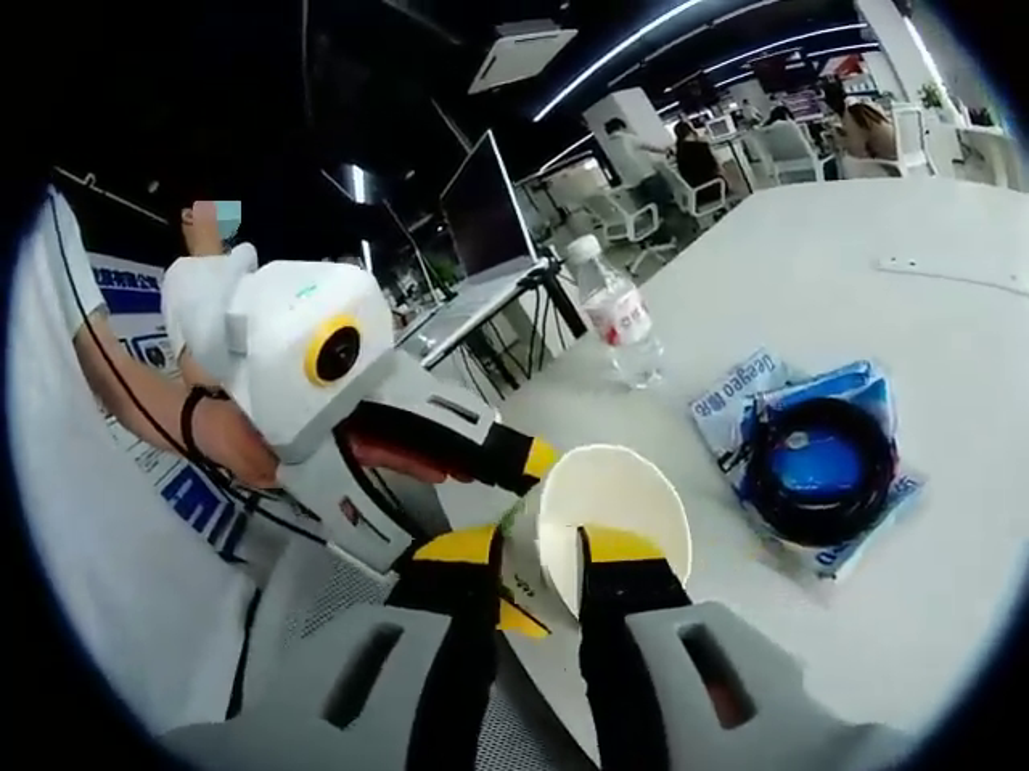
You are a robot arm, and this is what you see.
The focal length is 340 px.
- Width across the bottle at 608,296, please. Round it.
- 6 cm
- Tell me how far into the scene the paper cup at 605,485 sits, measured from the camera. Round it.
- 12 cm
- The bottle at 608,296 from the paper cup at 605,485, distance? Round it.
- 24 cm
